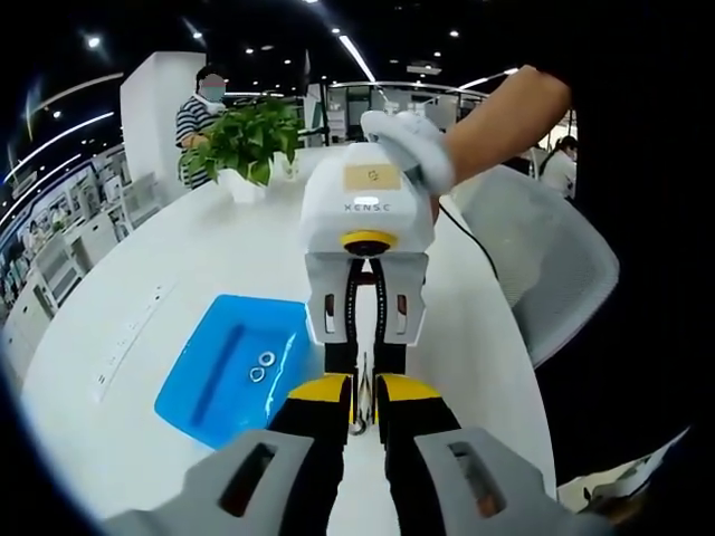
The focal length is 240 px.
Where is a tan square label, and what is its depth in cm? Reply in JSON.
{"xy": [371, 175], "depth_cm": 9.9}
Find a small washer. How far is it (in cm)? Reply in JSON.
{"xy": [266, 360], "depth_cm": 23.6}
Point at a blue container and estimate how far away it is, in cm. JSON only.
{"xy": [209, 396], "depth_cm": 18.8}
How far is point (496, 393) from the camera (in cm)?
19.3
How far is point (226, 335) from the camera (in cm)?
25.0
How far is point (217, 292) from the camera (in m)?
0.333
